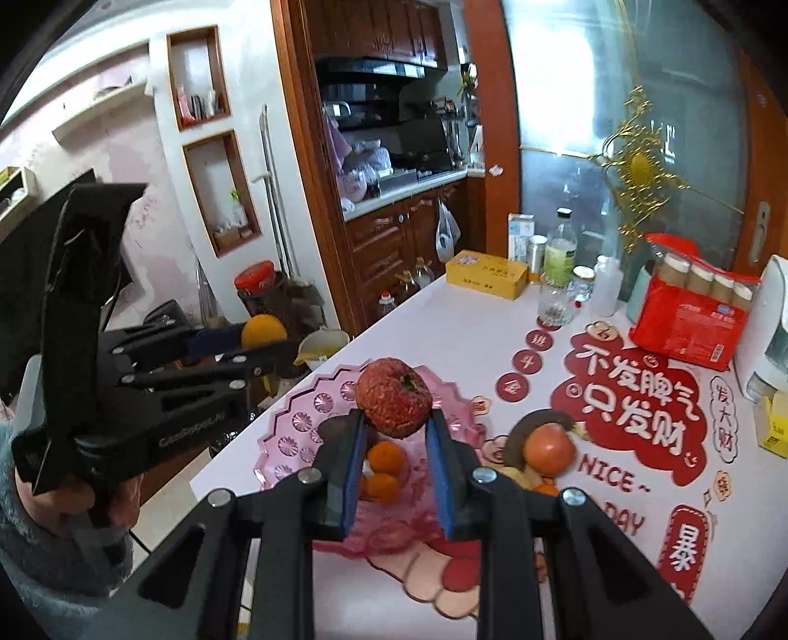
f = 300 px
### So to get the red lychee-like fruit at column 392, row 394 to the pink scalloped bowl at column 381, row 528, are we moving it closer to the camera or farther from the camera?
farther

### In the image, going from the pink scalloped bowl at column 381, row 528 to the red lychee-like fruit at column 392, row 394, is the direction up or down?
up

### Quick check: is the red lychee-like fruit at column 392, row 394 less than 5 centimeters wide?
yep

